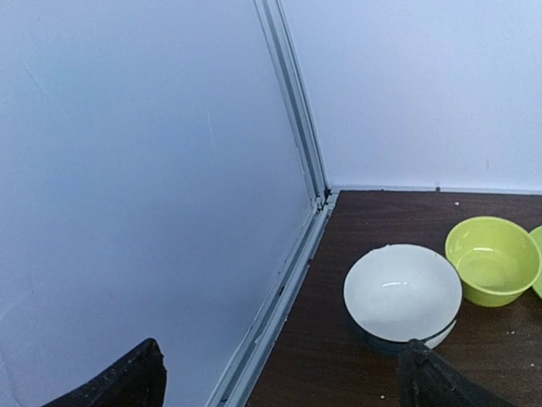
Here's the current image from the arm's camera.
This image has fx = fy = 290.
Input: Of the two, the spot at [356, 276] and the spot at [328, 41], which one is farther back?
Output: The spot at [328, 41]
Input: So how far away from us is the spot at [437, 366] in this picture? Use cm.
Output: 6.9 centimetres
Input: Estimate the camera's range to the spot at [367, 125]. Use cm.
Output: 44.2 centimetres
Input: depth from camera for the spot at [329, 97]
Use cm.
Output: 44.0 centimetres
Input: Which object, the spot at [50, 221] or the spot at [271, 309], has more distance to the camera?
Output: The spot at [271, 309]
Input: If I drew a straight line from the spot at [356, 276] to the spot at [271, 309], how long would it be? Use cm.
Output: 15.0 centimetres
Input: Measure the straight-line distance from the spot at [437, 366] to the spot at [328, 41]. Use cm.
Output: 44.0 centimetres
